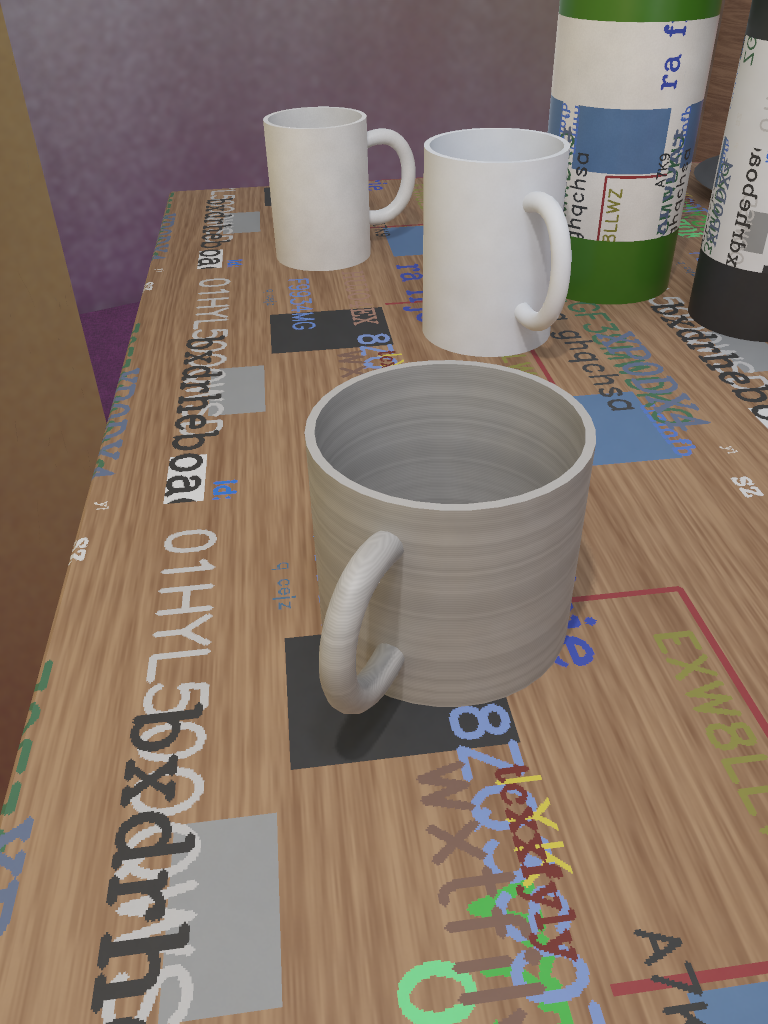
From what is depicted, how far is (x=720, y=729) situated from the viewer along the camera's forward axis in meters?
0.26

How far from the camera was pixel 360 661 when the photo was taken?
0.895 ft

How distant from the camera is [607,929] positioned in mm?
211

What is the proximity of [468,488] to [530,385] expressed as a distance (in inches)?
2.13

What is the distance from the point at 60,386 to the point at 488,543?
0.60m

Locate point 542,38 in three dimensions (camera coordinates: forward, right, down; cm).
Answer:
(316.7, 60.3, -180.1)

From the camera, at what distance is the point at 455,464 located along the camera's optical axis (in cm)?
31.6

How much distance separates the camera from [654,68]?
1.468ft

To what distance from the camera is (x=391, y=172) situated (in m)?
3.14

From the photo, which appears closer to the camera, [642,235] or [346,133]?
[642,235]

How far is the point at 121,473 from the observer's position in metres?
0.38

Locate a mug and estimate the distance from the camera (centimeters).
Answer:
(494,239), 43.2 centimeters

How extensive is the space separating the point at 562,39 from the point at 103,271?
103.04 inches

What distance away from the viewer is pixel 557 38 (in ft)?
1.57

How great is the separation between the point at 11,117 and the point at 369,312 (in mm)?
370

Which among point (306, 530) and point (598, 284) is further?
point (598, 284)

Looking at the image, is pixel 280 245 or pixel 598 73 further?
pixel 280 245

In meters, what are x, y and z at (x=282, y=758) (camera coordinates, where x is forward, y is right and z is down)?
(0.255, -0.031, 0.075)
